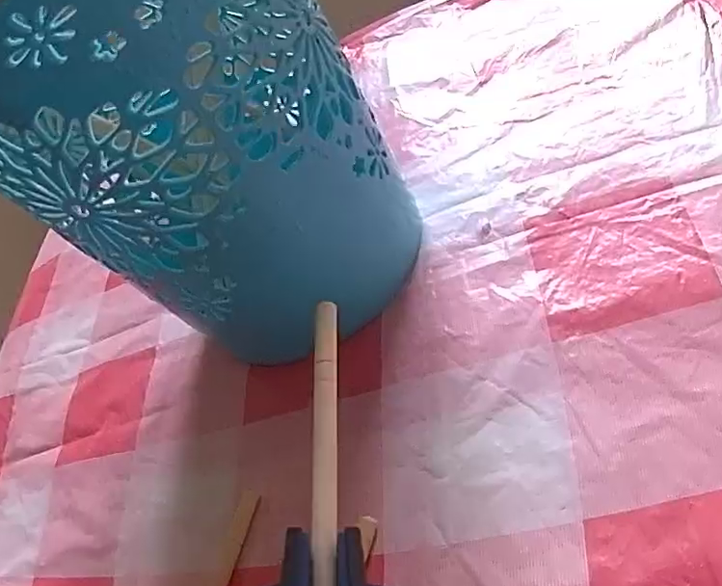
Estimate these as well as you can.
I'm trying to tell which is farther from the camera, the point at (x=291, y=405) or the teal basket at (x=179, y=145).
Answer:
point at (x=291, y=405)
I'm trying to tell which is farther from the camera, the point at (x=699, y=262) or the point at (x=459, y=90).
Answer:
point at (x=459, y=90)
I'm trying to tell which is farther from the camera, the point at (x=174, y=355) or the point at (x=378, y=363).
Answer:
point at (x=174, y=355)
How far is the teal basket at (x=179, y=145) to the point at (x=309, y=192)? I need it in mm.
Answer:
44
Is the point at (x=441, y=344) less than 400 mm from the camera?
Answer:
yes
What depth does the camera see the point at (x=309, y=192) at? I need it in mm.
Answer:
173
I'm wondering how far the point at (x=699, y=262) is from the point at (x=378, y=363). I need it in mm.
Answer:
112
